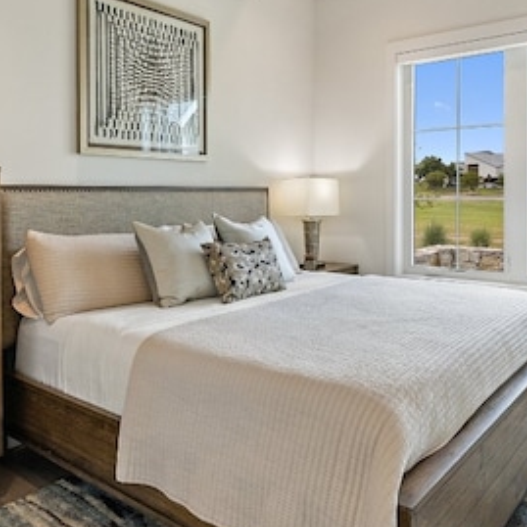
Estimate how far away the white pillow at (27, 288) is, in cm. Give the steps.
Endpoints: (19, 249), (34, 320)
True span ~ 31.7 cm
Span in pixels = sqrt((34 - 19)**2 + (320 - 249)**2) = 73 px
Focal length ~ 560 px
Distance from the camera = focal length * true span / span in pixels = 560 * 31.7 / 73 = 243.2 cm
